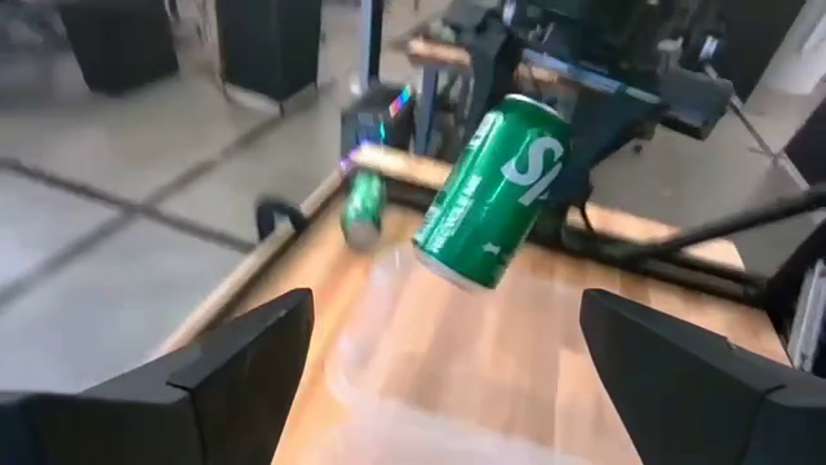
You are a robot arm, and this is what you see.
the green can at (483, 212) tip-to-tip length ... 11.7 cm.
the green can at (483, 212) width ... 5.8 cm.
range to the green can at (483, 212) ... 25.0 cm.
